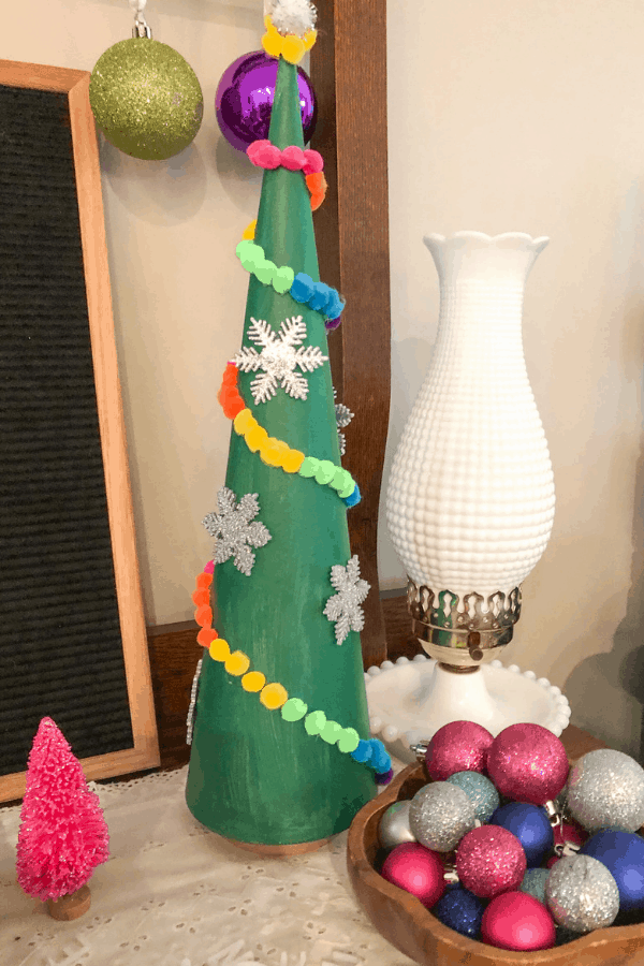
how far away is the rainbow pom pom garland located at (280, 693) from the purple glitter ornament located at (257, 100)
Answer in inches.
About 14.9 inches.

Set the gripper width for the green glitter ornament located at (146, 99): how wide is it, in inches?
About 3.1 inches.

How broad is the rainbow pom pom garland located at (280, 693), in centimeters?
About 1.5 centimeters.

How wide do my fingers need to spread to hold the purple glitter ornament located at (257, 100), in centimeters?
About 6.6 centimeters.

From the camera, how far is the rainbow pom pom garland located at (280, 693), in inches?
About 20.2 inches.

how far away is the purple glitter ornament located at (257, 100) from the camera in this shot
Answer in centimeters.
About 60.0 centimeters.

